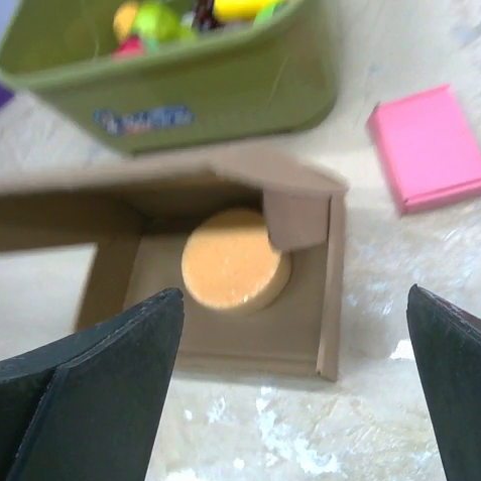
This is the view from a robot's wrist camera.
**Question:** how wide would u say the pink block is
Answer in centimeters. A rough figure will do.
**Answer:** Somewhere near 9 cm.

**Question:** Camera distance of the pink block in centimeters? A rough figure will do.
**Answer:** The camera is 39 cm from the pink block.

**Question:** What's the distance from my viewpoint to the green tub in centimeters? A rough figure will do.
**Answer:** Looks like 39 cm.

